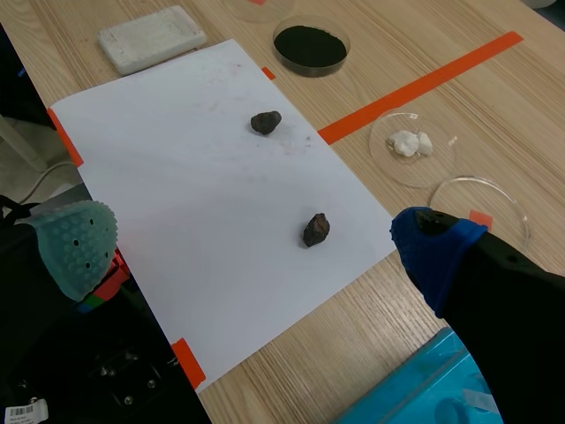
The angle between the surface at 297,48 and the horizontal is 2 deg.
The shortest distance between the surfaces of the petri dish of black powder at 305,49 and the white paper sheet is 25mm.
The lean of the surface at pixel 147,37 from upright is 88 deg.
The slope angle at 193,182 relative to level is 1 deg.
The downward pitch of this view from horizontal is 64 deg.
